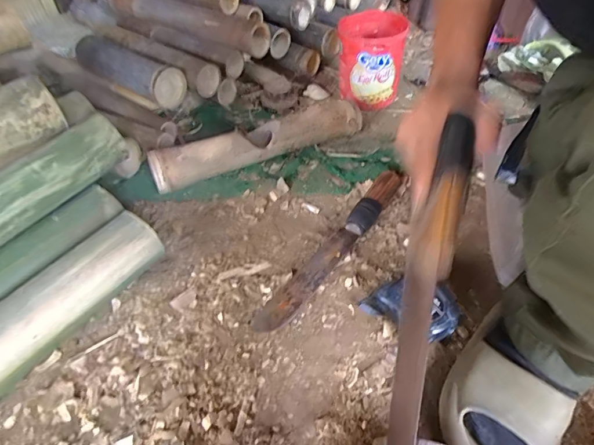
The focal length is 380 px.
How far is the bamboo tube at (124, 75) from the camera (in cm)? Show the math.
Endpoints: (77, 43), (185, 96)
Actual span ≈ 25.3 cm
Span in the image = √((185 − 77)² + (96 − 43)²) = 120 px
Depth = focal length × actual span ÷ span in the image = 380 × 25.3 ÷ 120 = 80.1 cm
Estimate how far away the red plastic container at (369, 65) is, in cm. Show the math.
Endpoints: (373, 9), (373, 110)
Actual span ≈ 21.9 cm
Span in the image = 110 − 9 = 101 px
Depth = focal length × actual span ÷ span in the image = 380 × 21.9 ÷ 101 = 82.4 cm
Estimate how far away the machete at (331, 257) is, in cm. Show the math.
Endpoints: (400, 173), (259, 332)
Actual span ≈ 31.4 cm
Span in the image = √((400 − 259)² + (332 − 173)²) = 213 px
Depth = focal length × actual span ÷ span in the image = 380 × 31.4 ÷ 213 = 56.0 cm
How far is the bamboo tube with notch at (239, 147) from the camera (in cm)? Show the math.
Endpoints: (151, 174), (361, 113)
Actual span ≈ 39.6 cm
Span in the image = √((361 − 151)² + (174 − 113)²) = 219 px
Depth = focal length × actual span ÷ span in the image = 380 × 39.6 ÷ 219 = 68.7 cm
